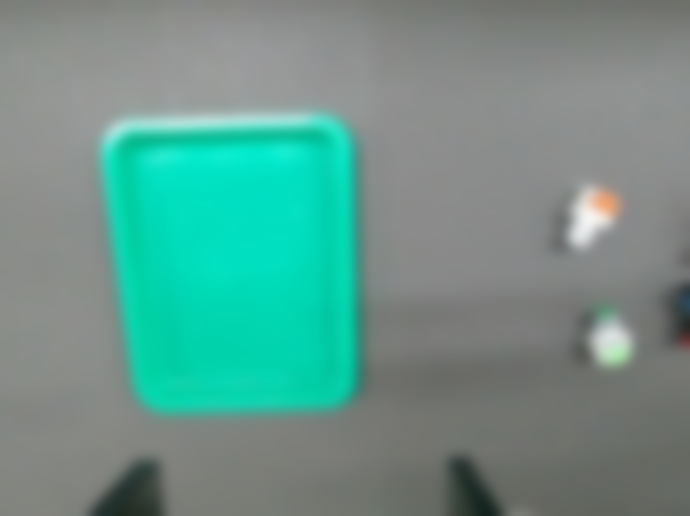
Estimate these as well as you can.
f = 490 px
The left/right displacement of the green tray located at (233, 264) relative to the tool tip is 0.111m to the left.
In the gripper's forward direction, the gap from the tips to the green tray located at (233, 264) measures 0.410m.
